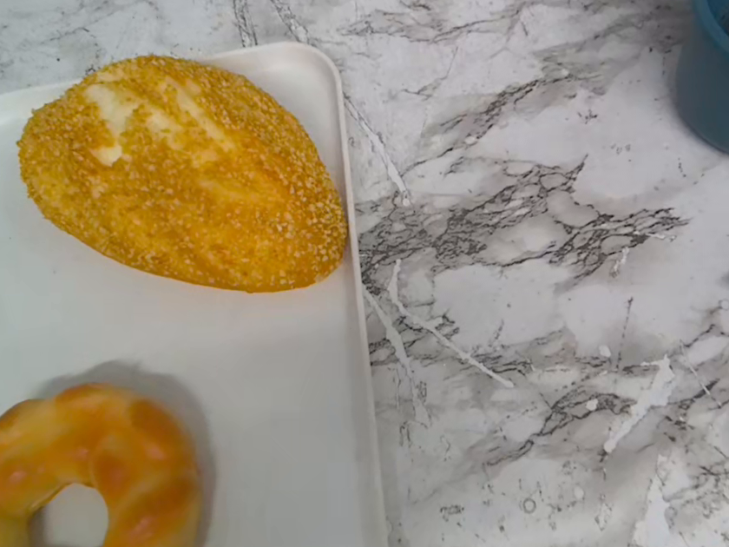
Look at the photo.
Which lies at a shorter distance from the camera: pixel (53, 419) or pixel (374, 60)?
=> Pixel (53, 419)
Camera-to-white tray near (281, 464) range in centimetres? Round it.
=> 25cm
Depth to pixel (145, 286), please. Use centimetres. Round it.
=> 29cm
